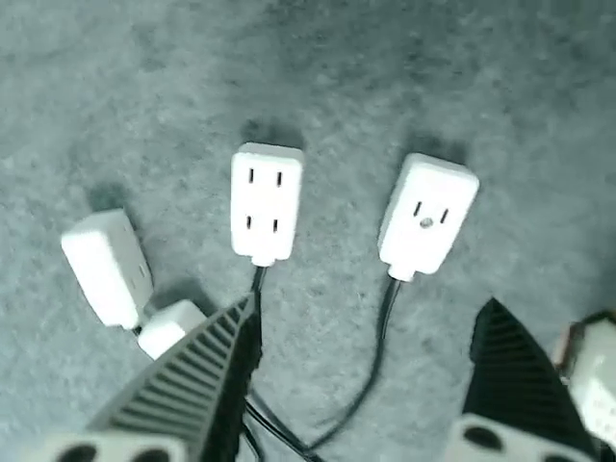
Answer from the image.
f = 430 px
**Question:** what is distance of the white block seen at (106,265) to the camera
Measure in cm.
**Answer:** roughly 19.7 centimeters

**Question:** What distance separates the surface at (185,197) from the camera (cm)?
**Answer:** roughly 21.4 centimeters

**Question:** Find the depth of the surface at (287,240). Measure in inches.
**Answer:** roughly 7.8 inches

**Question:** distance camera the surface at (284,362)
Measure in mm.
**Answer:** roughly 245 millimeters

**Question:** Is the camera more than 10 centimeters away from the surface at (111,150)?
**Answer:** yep

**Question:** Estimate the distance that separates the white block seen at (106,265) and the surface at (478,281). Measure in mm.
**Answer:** roughly 178 millimeters

